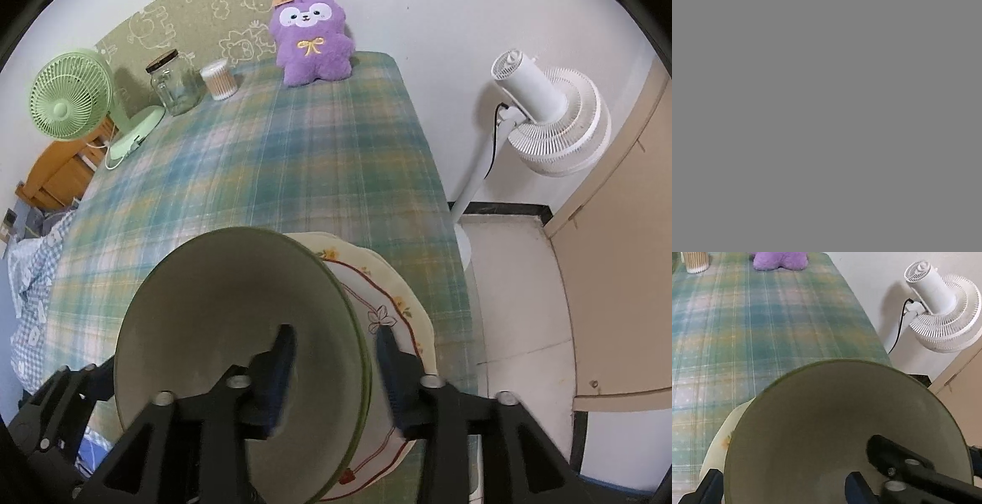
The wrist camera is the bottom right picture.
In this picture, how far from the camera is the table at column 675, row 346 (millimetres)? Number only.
250
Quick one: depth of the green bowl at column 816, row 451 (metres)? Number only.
0.118
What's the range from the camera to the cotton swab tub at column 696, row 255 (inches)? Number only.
13.6
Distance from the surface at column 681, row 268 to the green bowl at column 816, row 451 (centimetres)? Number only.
52.8
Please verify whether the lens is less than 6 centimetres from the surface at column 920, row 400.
No.
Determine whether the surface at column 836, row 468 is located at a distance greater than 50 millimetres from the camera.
Yes.
